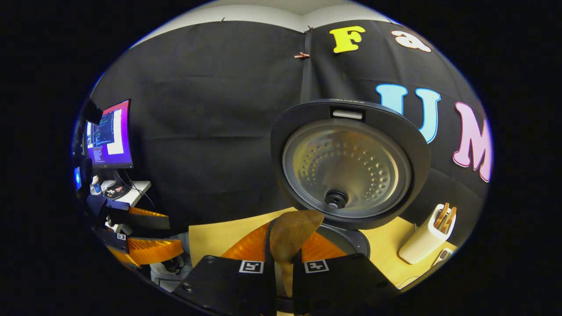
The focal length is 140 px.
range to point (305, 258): 69 millimeters
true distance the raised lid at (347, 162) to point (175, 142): 971 millimeters
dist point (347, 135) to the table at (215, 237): 525 millimeters
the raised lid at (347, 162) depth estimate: 175 millimeters
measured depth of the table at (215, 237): 390 millimeters
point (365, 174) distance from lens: 167 millimeters
